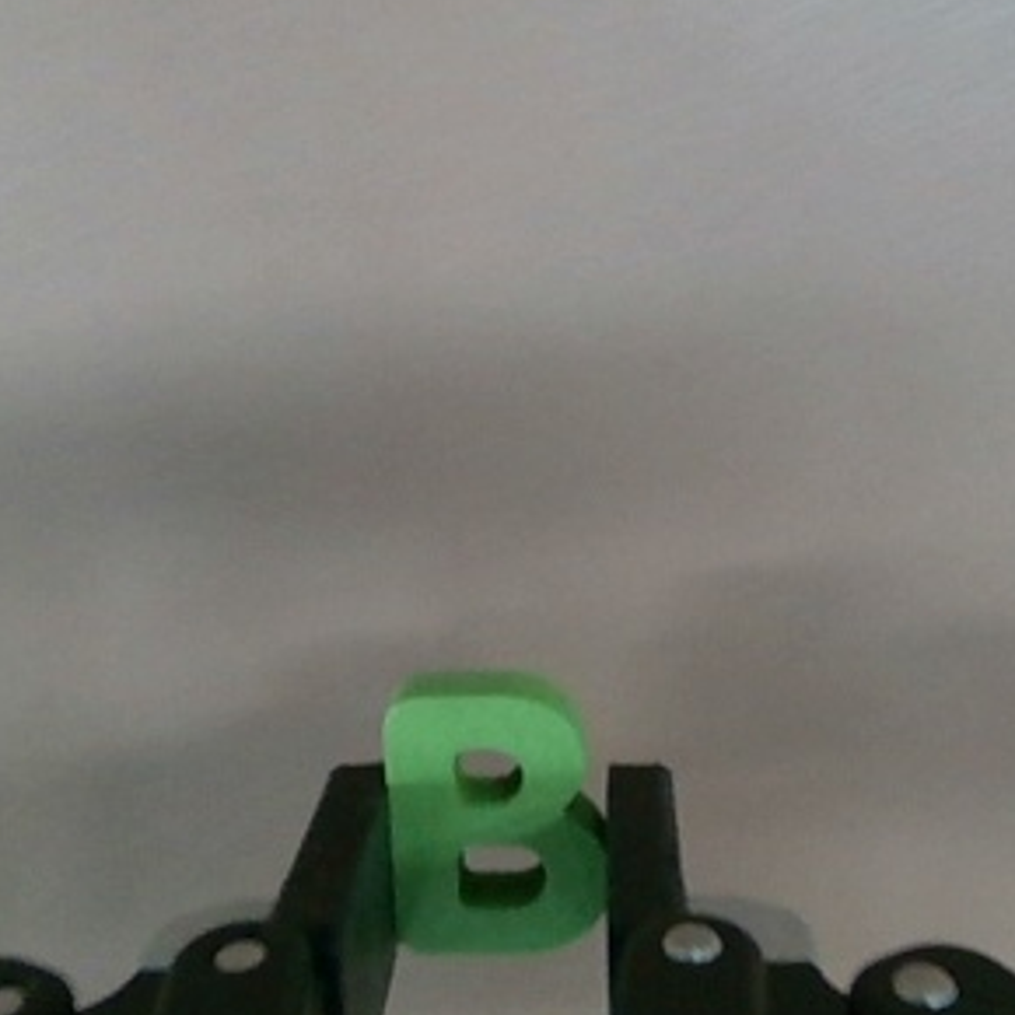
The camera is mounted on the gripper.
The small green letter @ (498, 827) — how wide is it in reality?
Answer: 2.2cm
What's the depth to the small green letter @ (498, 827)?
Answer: 15.0cm
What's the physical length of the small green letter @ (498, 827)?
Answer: 3.0cm
